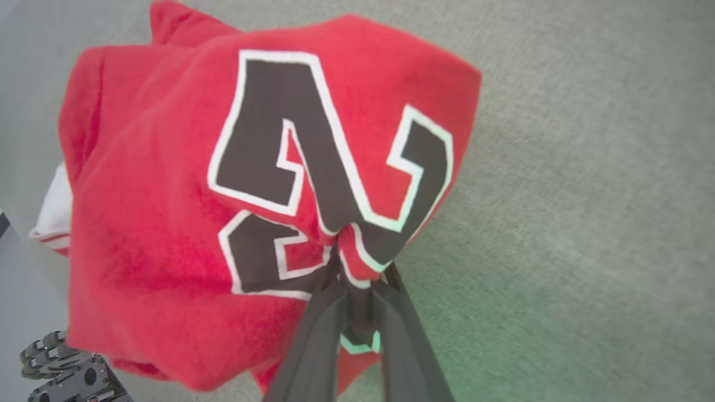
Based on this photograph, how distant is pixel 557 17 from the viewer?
0.14m

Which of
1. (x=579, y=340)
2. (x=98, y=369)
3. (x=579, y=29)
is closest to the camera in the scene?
(x=579, y=340)

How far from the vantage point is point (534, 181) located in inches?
4.83

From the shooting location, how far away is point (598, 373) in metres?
0.10

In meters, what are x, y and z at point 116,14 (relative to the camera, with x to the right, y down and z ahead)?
(-0.198, -0.155, 0.217)

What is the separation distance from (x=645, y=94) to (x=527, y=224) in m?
0.09

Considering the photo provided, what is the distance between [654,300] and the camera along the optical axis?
10.4 centimetres

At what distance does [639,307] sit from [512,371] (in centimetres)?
5.7

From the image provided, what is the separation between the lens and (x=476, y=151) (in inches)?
5.12

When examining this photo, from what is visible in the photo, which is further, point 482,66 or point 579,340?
point 482,66

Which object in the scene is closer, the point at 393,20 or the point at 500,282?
the point at 500,282

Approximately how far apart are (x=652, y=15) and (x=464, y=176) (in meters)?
0.14

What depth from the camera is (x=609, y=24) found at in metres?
0.14

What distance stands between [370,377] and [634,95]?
17.9 centimetres

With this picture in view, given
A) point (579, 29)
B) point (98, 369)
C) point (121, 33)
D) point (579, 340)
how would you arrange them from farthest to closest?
1. point (98, 369)
2. point (121, 33)
3. point (579, 29)
4. point (579, 340)

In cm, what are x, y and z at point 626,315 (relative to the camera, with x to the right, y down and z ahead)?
(10.8, 4.6, 10.5)

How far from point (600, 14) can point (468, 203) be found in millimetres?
129

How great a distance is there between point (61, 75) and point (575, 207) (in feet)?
1.22

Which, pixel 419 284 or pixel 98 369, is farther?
pixel 98 369

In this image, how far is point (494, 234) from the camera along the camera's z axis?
0.12 m

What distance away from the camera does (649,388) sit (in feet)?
0.33

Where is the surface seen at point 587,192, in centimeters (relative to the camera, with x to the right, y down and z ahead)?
(10.1, -0.4, 11.8)

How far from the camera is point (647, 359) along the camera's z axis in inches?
3.98
